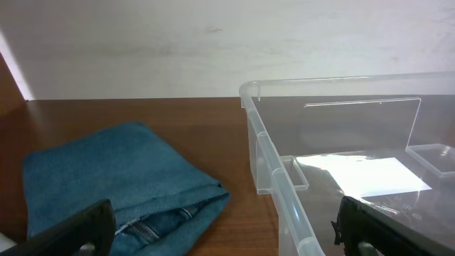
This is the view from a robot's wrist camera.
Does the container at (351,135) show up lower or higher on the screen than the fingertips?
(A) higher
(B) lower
(A) higher
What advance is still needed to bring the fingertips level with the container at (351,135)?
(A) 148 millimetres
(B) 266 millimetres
(B) 266 millimetres
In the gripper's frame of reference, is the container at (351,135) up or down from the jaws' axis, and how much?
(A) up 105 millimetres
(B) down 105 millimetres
(B) down 105 millimetres
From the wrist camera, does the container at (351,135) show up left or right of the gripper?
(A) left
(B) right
(B) right
